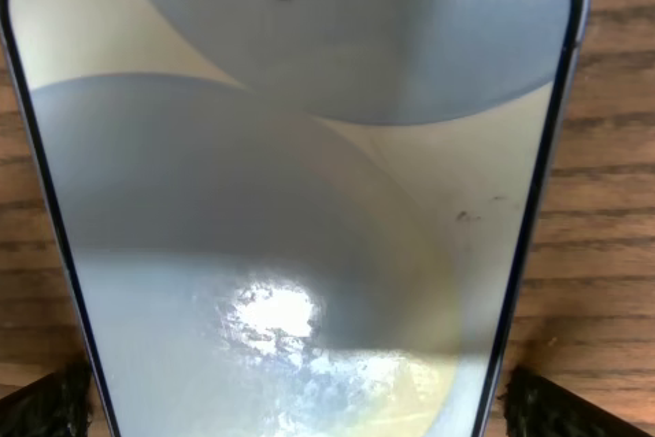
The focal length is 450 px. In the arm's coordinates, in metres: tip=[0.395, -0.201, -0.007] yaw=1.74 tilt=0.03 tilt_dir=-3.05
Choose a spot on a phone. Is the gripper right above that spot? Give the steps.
Phone: pixel (292, 139)
Going straight down, the gripper lands at: (296, 394)
Offset right in the picture ≈ -0.001 m
Offset up in the picture ≈ 0.055 m
Picture right, in the arm's axes = (cos(yaw), sin(yaw)) = (cos(1.74), sin(1.74)) = (-0.168, 0.986)
Picture up, in the arm's axes = (-sin(yaw), cos(yaw)) = (-0.986, -0.168)
Move = offset right × picture right + offset up × picture up = -0.001 × (-0.168, 0.986) + 0.055 × (-0.986, -0.168) = (-0.054, -0.010) m
Goal = tip + move = (0.395, -0.201) + (-0.054, -0.010) = (0.341, -0.211) m
Distance to move = √((-0.054)² + (-0.010)²) = 0.055 m
Lined up (within 0.02 m)? 0.055 ≥ 0.02, so no
